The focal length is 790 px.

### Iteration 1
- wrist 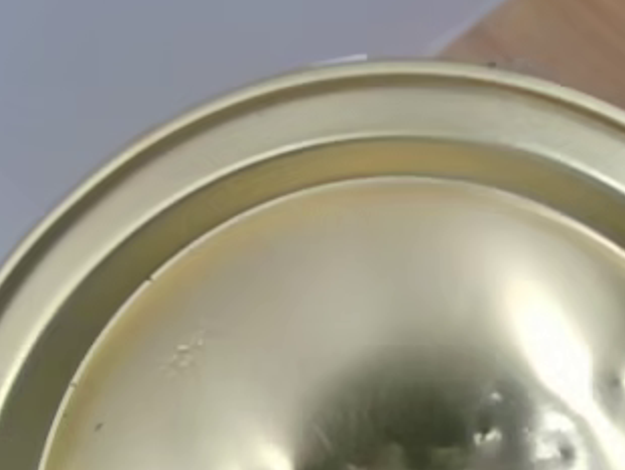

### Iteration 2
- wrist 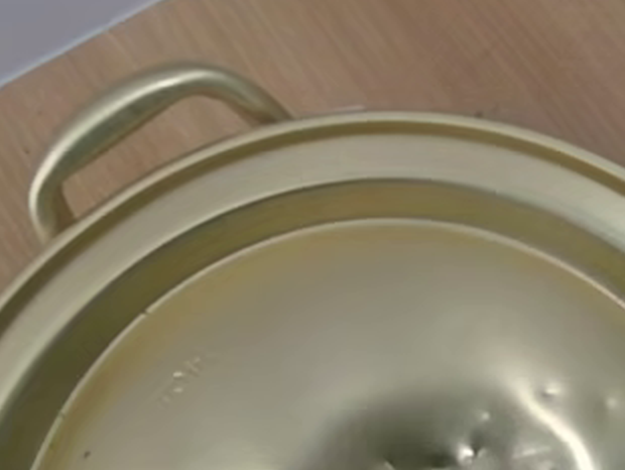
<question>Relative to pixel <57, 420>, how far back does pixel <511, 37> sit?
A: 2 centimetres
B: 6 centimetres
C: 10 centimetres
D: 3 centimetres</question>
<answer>C</answer>
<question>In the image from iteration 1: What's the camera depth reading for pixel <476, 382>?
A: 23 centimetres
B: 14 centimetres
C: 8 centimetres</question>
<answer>B</answer>
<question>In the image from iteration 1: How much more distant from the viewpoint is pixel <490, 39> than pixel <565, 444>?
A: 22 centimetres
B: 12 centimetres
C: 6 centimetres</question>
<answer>A</answer>
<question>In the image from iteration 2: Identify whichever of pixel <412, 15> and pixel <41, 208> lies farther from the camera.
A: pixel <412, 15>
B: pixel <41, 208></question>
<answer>A</answer>
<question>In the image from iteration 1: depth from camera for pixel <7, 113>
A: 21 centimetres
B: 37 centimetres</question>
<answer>B</answer>
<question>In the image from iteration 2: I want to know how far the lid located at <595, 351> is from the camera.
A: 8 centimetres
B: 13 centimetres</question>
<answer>B</answer>
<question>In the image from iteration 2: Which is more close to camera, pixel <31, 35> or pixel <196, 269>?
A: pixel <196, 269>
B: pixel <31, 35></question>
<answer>A</answer>
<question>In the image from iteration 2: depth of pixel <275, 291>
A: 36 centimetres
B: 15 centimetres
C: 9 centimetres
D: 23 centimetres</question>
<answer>B</answer>
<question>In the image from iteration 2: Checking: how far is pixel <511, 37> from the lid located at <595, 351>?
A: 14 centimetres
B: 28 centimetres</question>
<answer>A</answer>
